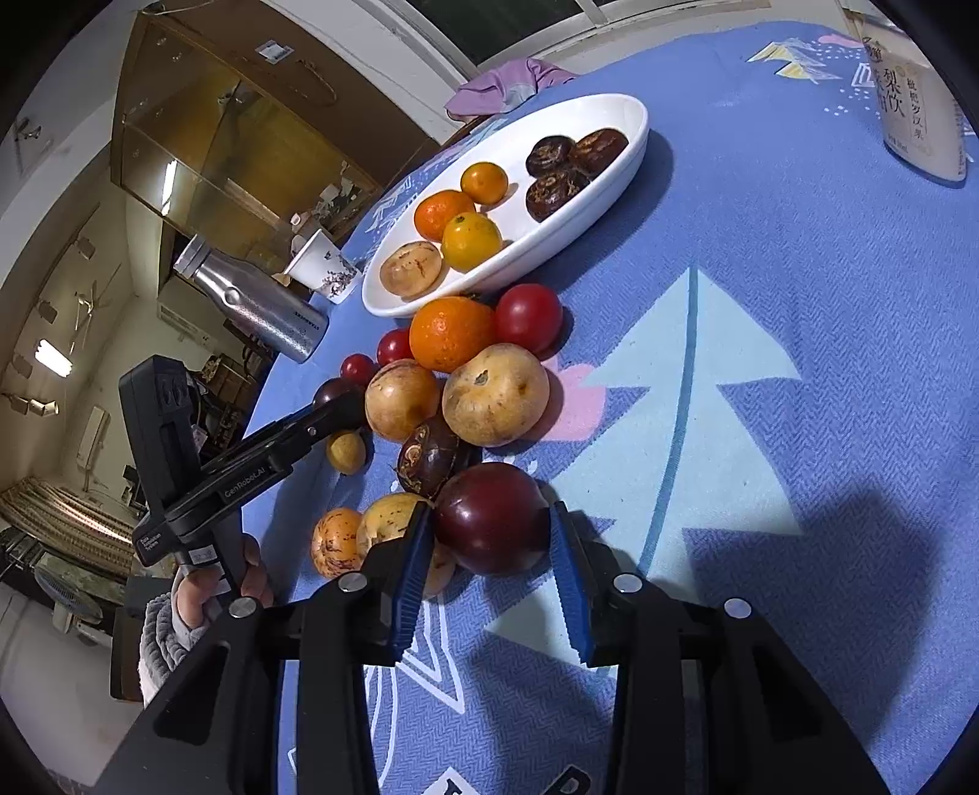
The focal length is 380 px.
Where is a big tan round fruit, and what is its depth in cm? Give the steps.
Location: (494, 399)
Edges: (452, 430), (541, 364)
Apparent size = sqrt((541 - 452)^2 + (430 - 364)^2) = 111 px
Actual size ≈ 4.3 cm
Distance = focal length * actual size / apparent size = 380 * 4.3 / 111 = 14.7 cm
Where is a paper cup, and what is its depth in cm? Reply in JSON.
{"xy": [317, 266], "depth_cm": 38.8}
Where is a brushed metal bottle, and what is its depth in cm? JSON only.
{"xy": [246, 293], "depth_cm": 34.8}
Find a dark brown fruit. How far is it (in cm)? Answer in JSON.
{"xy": [555, 189], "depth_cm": 17.9}
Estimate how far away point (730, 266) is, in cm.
12.8
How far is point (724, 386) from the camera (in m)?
0.11
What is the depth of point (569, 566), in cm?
8.5
